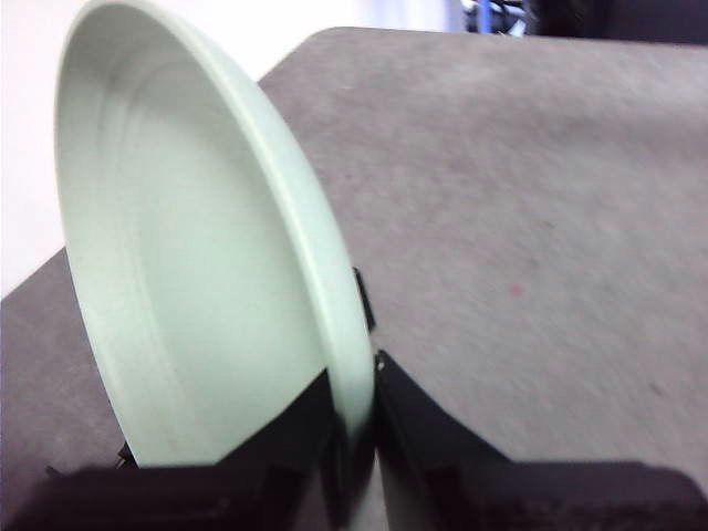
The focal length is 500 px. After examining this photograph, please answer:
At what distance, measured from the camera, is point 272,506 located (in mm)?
53

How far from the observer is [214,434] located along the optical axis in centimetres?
20.9

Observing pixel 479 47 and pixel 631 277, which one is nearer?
pixel 631 277

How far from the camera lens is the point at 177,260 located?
0.200m

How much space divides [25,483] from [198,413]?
0.323 meters

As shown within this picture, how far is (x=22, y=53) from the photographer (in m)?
0.534

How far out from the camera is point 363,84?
30.31 inches

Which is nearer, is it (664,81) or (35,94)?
(35,94)

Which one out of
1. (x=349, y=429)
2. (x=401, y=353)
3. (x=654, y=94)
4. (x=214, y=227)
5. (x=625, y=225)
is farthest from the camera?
(x=654, y=94)

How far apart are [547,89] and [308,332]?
2.046 ft

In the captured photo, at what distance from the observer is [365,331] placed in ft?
0.359

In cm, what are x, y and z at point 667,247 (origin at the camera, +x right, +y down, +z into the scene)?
(27.7, -1.7, 45.9)

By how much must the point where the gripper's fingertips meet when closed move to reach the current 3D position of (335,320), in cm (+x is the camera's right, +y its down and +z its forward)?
(-0.5, -1.6, -3.4)

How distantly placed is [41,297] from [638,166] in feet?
2.226

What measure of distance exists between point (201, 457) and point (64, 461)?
303mm

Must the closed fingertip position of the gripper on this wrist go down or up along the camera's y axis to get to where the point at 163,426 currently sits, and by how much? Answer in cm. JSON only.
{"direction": "down", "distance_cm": 4.3}

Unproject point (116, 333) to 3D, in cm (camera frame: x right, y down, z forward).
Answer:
(-10.8, 3.0, 22.3)

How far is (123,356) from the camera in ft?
0.729

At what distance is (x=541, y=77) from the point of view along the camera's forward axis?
68.4 cm

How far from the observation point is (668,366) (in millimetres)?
384

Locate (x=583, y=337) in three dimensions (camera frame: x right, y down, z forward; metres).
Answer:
(0.181, 0.059, 0.414)

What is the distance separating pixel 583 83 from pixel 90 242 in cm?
63.8

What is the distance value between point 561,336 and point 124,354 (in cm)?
33.4

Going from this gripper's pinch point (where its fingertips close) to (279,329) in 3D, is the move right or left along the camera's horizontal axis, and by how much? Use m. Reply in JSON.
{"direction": "left", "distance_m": 0.028}

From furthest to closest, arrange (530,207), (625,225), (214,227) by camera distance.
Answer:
(530,207) → (625,225) → (214,227)

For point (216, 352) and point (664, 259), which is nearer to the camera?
point (216, 352)

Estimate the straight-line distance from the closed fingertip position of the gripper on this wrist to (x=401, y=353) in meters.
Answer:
0.312
